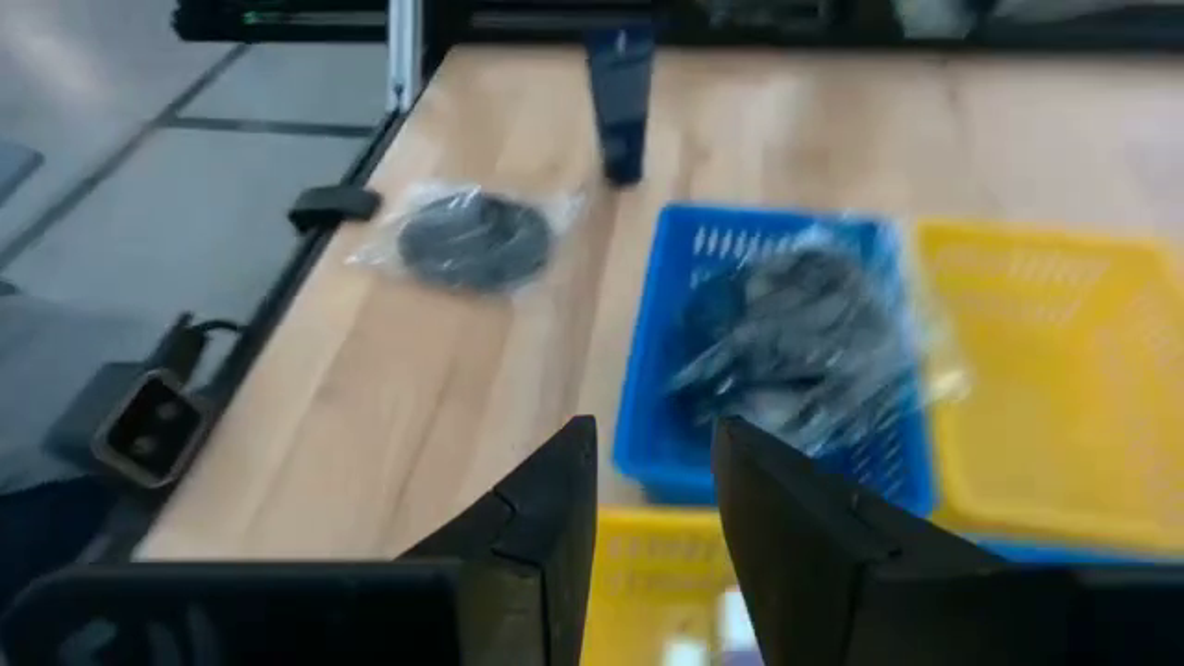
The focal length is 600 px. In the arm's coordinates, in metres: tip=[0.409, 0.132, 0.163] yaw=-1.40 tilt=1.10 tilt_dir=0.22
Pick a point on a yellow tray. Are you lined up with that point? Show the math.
Yellow tray: at (1059, 444)
Spot straight below the gripper: (660, 661)
Gap right in the picture: about 0.188 m
Gap up in the picture: about 0.085 m
Picture right, in the arm's axes = (cos(yaw), sin(yaw)) = (cos(-1.40), sin(-1.40)) = (0.170, -0.985)
Picture up, in the arm's axes = (-sin(yaw), cos(yaw)) = (0.985, 0.170)
Move = gap right * picture right + gap up * picture up = 0.188 * (0.170, -0.985) + 0.085 * (0.985, 0.170) = (0.116, -0.171) m
Goal = tip + move = (0.409, 0.132) + (0.116, -0.171) = (0.525, -0.039) m
Distance to move = sqrt(0.116^2 + (-0.171)^2) = 0.207 m
Lined up (within 0.02 m)? 0.207 >= 0.02, so no
